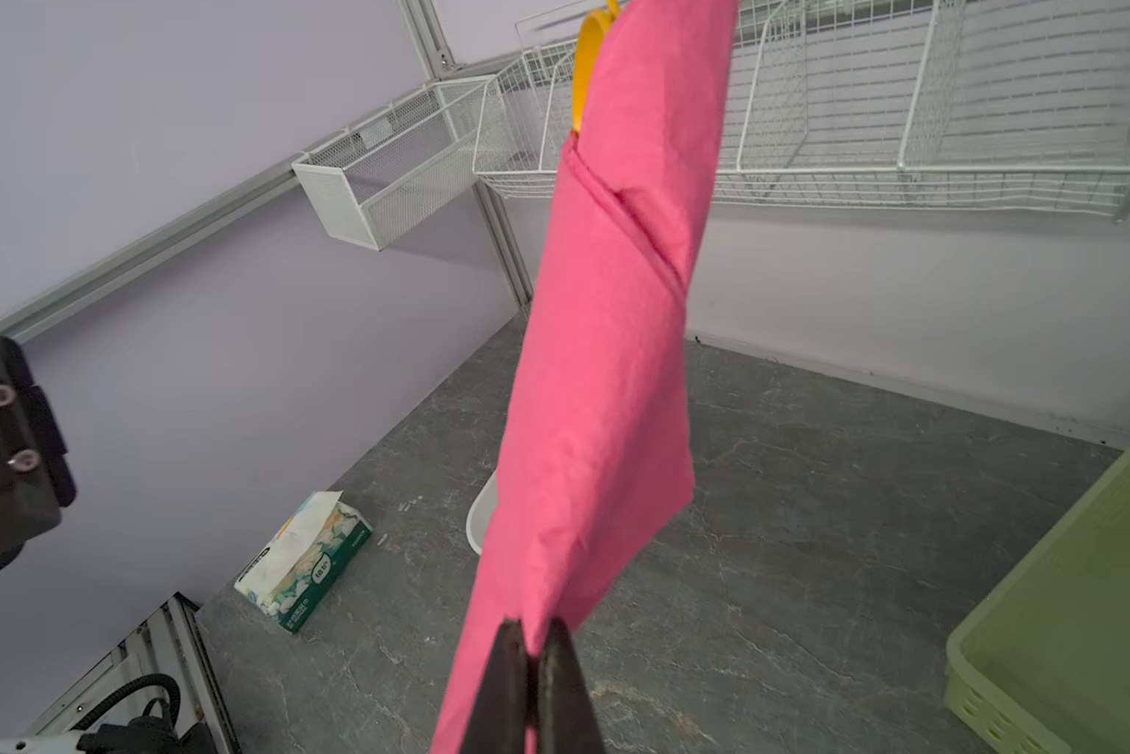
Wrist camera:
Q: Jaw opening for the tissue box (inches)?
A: 4 in.
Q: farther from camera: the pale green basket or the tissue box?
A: The tissue box.
